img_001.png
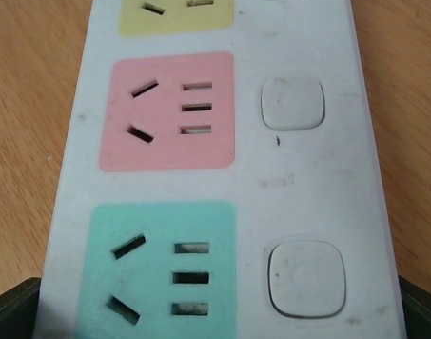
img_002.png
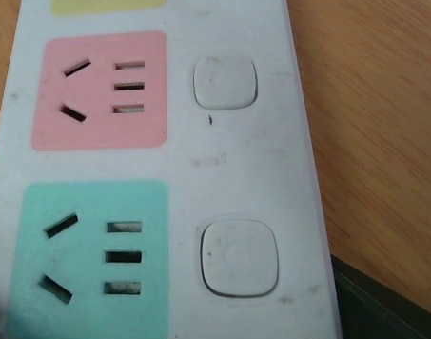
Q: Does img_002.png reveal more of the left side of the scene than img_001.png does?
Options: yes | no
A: no
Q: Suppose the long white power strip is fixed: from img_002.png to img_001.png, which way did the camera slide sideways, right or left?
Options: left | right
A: left
